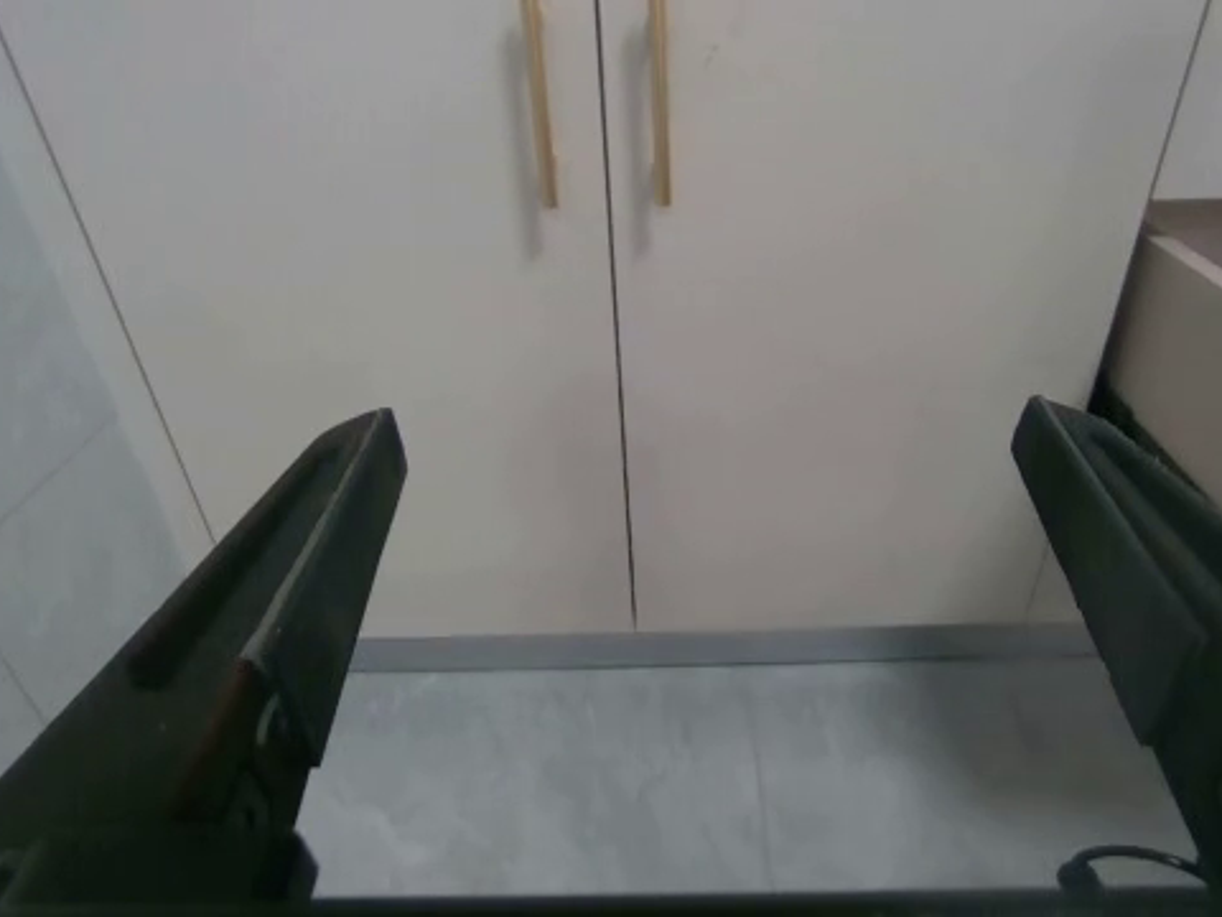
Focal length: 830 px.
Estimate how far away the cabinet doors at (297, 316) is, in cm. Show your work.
Actual size ≈ 37.6 cm
Opposite edges: (126, 326), (612, 298)
Apparent size = √((612 - 126)² + (326 - 298)²) = 487 px
Distance = focal length · actual size / apparent size = 830 · 37.6 / 487 = 64.1 cm
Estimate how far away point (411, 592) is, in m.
0.796
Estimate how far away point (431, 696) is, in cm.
90.1
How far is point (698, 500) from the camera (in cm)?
73.3
